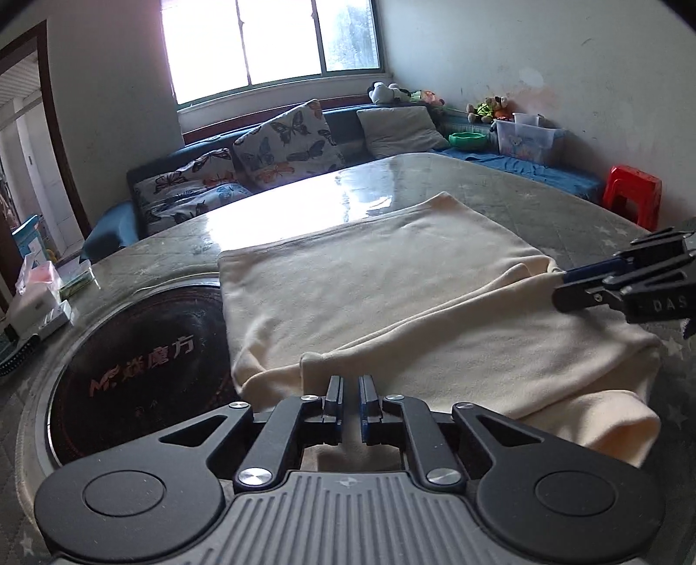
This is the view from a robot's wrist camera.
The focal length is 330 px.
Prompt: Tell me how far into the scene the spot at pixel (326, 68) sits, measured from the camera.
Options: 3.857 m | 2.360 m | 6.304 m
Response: 2.360 m

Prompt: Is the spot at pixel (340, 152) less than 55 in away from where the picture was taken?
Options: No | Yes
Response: No

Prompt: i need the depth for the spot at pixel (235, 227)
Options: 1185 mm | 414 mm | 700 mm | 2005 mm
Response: 414 mm

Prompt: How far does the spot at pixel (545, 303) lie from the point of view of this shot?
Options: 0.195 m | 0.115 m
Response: 0.195 m

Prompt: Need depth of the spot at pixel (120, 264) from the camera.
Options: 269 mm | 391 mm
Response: 391 mm

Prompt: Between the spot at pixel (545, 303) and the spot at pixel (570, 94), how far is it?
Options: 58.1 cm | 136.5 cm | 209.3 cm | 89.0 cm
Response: 209.3 cm

